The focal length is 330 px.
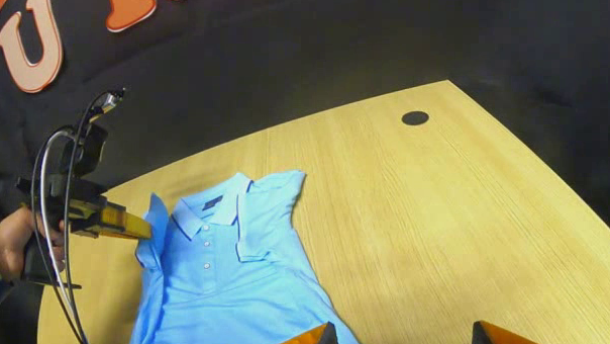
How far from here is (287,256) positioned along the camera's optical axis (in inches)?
15.45

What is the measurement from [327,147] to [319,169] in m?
0.069

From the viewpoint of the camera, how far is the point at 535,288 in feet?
0.817

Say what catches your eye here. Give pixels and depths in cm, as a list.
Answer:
- shirt (226, 292): 38.2 cm

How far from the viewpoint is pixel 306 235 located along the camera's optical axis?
42.9 cm

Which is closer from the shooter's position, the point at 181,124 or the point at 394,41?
the point at 394,41

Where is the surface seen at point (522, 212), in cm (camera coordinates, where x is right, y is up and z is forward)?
(26.4, -5.6, 32.9)

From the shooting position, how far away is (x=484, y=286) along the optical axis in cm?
27.8

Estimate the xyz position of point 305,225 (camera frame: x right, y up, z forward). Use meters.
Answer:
(-0.001, -0.083, 0.445)

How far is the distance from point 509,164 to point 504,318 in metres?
0.264

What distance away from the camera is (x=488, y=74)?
2.136 feet

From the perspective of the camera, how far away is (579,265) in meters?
0.242

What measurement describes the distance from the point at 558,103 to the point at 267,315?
0.735 m

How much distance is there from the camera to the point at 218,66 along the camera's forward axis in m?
0.594

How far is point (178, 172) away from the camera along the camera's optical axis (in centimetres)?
71.1

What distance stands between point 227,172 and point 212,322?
1.146ft

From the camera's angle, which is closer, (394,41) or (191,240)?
(191,240)

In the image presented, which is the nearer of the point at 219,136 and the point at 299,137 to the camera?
the point at 299,137
